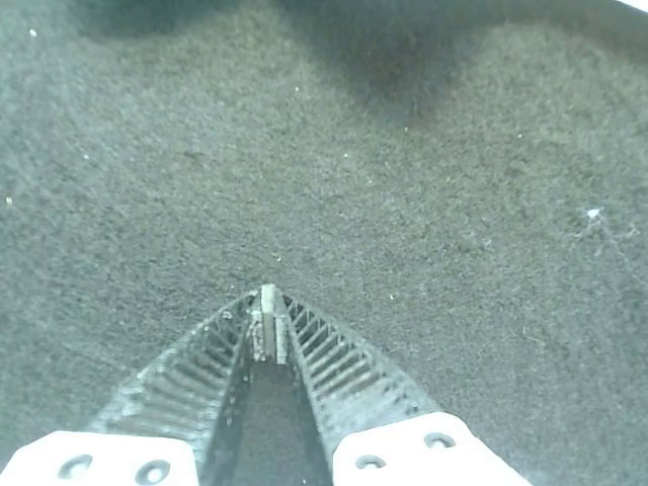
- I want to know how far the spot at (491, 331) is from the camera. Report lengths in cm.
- About 13.5 cm from the camera.
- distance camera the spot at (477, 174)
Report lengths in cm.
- Estimated at 13.4 cm.
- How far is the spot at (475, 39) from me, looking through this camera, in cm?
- About 13.3 cm.
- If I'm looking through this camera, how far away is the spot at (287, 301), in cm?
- That's 12.1 cm.
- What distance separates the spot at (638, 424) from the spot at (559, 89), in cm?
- Roughly 10.2 cm in a straight line.
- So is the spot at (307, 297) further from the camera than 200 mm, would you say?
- No.
